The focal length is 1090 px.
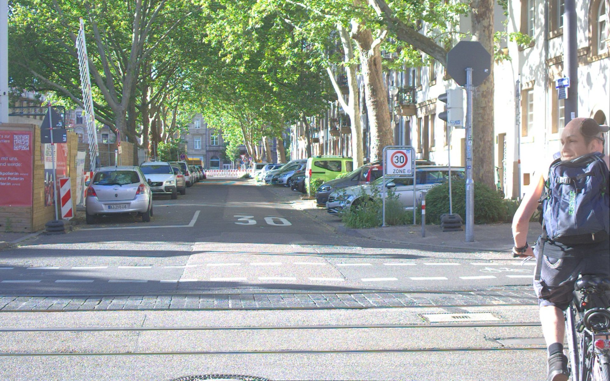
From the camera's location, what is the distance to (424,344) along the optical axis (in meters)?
9.53

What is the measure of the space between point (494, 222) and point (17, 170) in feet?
36.1

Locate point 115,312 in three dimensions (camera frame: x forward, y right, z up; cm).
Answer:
(1177, -203, -136)

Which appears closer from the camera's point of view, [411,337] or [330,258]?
[411,337]

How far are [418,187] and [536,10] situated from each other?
441 inches

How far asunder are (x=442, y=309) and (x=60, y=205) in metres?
17.7

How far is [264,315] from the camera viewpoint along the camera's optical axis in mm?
11519

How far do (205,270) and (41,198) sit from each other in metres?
10.1

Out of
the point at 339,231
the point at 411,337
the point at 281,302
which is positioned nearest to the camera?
the point at 411,337

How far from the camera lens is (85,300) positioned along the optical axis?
12.8m

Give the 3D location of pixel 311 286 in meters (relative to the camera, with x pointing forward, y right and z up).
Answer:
(14.26, 0.11, -1.30)

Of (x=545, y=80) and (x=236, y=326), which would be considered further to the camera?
(x=545, y=80)

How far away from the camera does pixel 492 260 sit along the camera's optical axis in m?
18.3

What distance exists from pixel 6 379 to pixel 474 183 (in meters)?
18.5

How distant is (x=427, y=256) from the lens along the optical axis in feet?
61.7

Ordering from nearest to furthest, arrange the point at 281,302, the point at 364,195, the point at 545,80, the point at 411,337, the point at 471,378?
the point at 471,378 < the point at 411,337 < the point at 281,302 < the point at 364,195 < the point at 545,80

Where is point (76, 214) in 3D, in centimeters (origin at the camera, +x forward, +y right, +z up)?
(2852, -593, -72)

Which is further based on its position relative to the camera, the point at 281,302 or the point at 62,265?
the point at 62,265

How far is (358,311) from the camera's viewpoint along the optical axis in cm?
1193

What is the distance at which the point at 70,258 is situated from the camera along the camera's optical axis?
18.3 m

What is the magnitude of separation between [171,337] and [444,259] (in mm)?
9041

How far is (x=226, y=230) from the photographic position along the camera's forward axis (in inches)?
973

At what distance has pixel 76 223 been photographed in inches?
999
